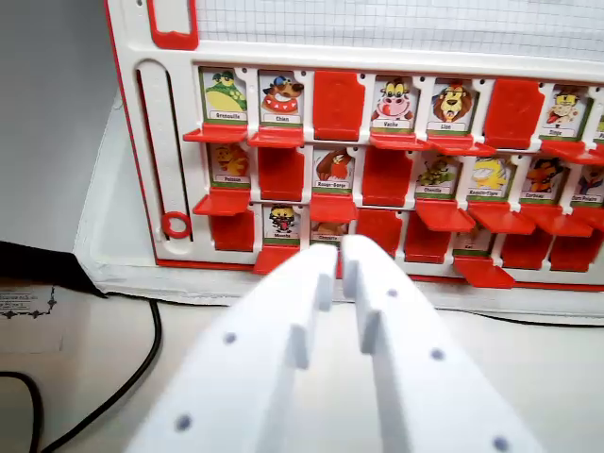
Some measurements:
Check whether the distance from the camera to the red-and-white flap board at [160, 142] is below 40 centimeters.
Yes

Estimate depth: the spot at [578, 348]. (Unit: cm)
Approx. 22.7 centimeters

From where this photo was taken, how far away is the spot at [537, 69] in cm?
Approx. 17.1 centimeters

